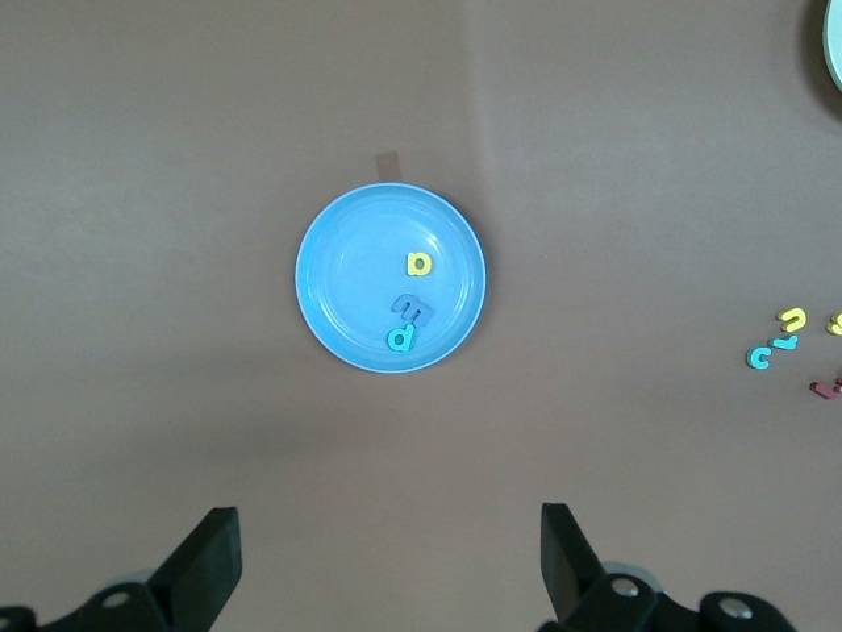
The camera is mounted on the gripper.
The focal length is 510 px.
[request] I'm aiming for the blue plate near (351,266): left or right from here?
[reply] left
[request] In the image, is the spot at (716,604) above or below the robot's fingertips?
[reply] below
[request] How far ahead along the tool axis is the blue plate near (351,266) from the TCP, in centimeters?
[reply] around 38.9 centimeters
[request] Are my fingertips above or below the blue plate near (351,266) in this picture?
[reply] below
